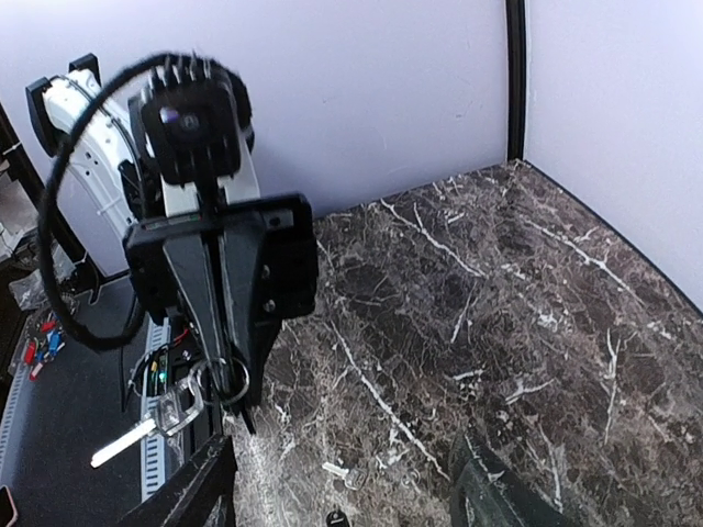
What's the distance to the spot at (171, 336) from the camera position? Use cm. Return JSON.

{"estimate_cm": 56.1}

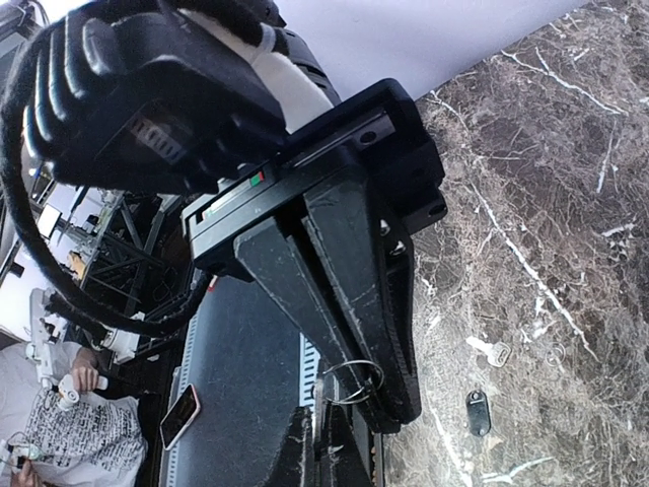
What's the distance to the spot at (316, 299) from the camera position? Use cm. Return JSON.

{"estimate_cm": 10.5}

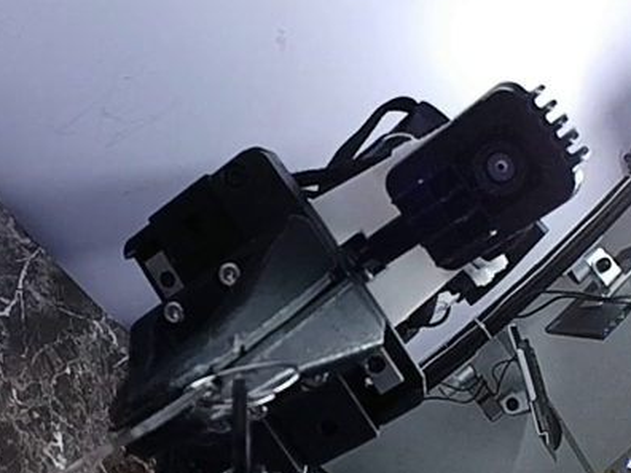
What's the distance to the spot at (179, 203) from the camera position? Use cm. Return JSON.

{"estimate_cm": 17.3}

